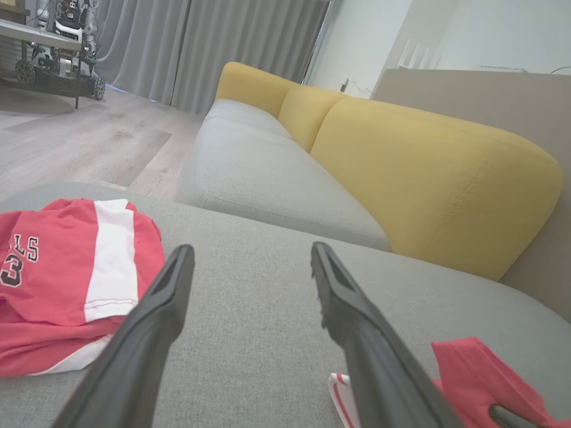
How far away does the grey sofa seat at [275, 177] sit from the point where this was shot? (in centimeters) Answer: 84 cm
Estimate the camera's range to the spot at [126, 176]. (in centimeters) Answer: 135 cm
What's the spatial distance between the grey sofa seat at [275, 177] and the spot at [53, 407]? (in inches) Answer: 28 in
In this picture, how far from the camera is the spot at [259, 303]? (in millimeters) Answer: 317 mm
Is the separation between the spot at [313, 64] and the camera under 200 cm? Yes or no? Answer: no
